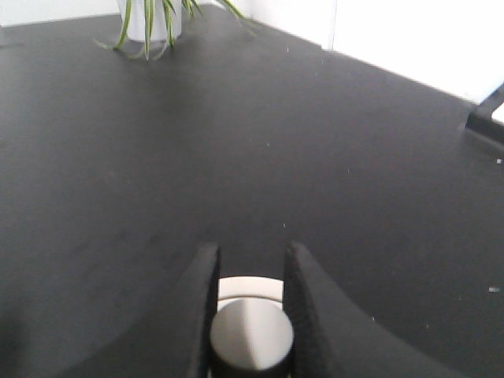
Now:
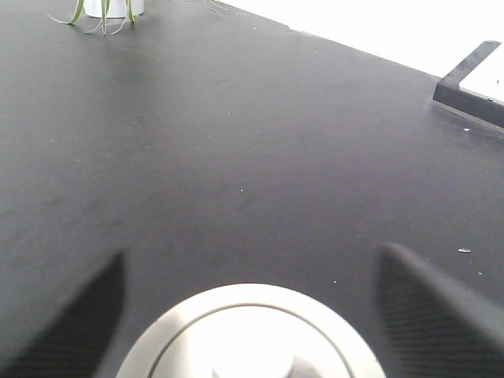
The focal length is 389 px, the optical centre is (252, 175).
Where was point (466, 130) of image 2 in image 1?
[499, 162]
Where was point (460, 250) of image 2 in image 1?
[490, 289]
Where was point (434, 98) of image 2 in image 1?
[466, 127]
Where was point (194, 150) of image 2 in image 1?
[239, 183]
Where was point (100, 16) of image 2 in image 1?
[143, 40]
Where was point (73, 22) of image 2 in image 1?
[118, 47]
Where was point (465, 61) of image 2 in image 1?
[497, 91]
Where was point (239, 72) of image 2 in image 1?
[275, 99]
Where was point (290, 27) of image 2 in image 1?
[322, 48]
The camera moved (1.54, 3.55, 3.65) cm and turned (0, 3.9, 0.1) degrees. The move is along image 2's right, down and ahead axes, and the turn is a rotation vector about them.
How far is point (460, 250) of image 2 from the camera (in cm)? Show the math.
In image 1: (490, 289)
Lens distortion: small
Corrected for the turn = (490, 289) rotated by (0, -3.9, -0.1) degrees = (455, 284)
Shift in y = 284 - 250 = 34 px
Pixels from centre = 284 - 175 = 109 px
Depth = (focal length * move down - pixels from centre * move ahead) / shift = (389 * 3.55 - 109 * 3.65) / 34 = (1380.95 - 397.85) / 34 = 983.1 / 34 = 28.9 cm
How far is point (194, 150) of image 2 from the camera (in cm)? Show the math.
In image 1: (239, 183)
Lens distortion: small
Corrected for the turn = (239, 183) rotated by (0, -3.9, -0.1) degrees = (212, 183)
Shift in y = 183 - 150 = 33 px
Pixels from centre = 183 - 175 = 8 px
Depth = (focal length * move down - pixels from centre * move ahead) / shift = (389 * 3.55 - 8 * 3.65) / 33 = (1380.95 - 29.2) / 33 = 1351.75 / 33 = 41.0 cm
